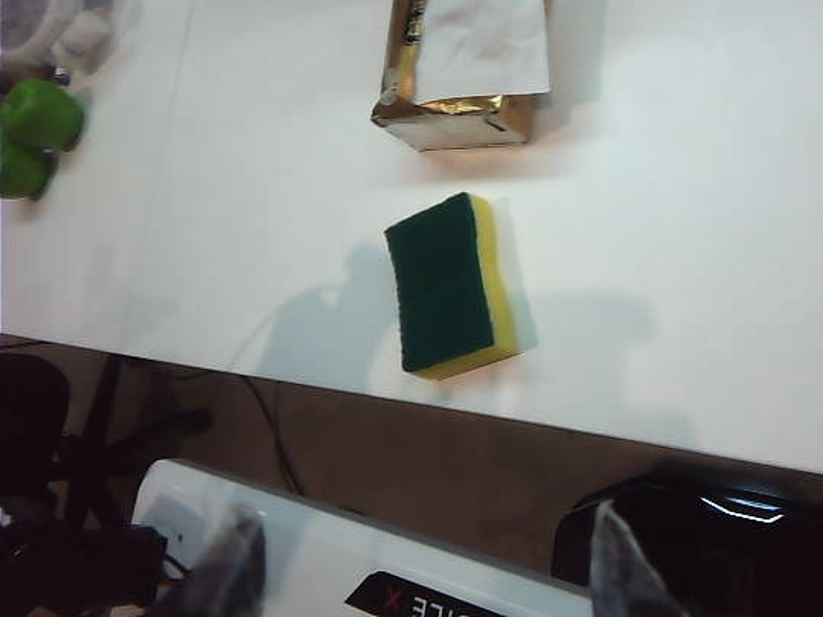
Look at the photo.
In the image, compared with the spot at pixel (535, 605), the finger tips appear higher.
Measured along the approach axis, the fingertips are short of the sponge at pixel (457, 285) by 11.5 inches.
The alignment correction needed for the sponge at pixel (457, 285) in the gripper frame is 0.8 inches to the left and 6.4 inches down.
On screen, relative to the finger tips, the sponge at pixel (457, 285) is higher.
